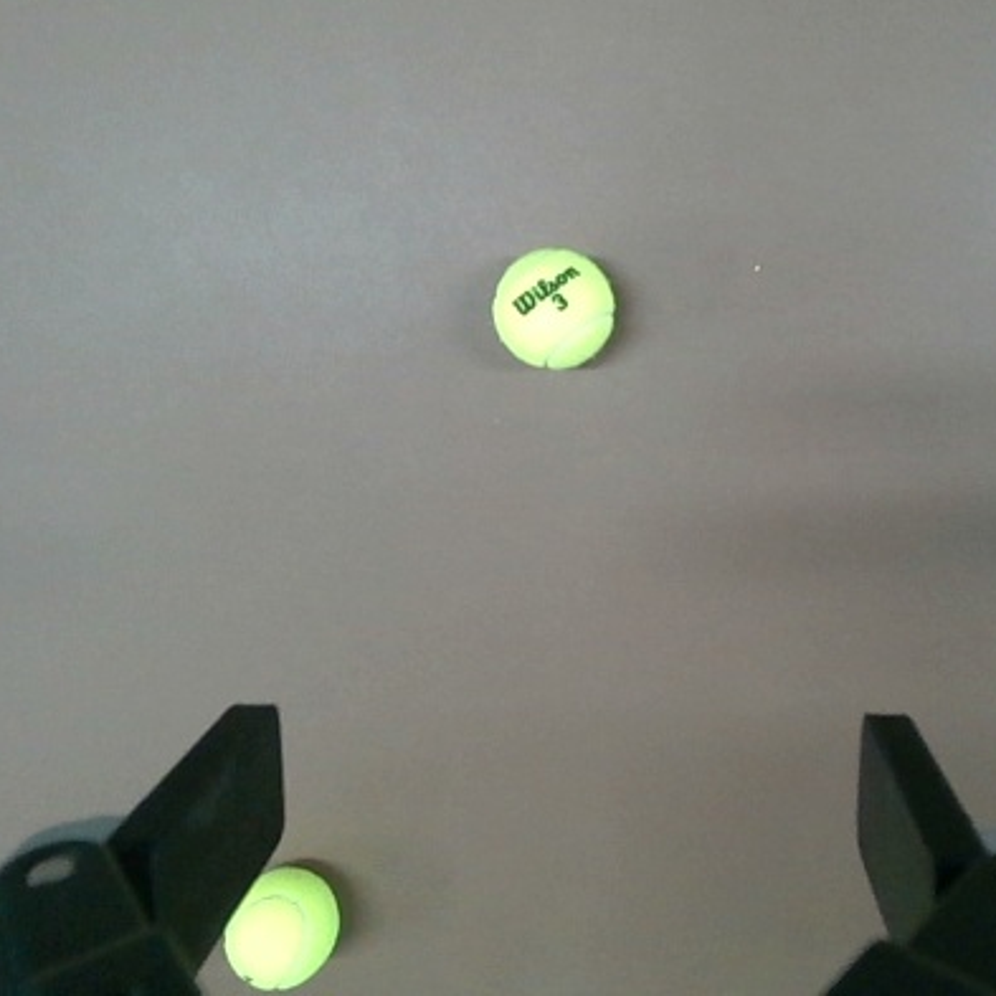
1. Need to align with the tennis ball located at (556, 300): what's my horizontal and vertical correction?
left by 1.3 in / up by 3.3 in
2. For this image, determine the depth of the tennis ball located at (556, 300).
21.1 in
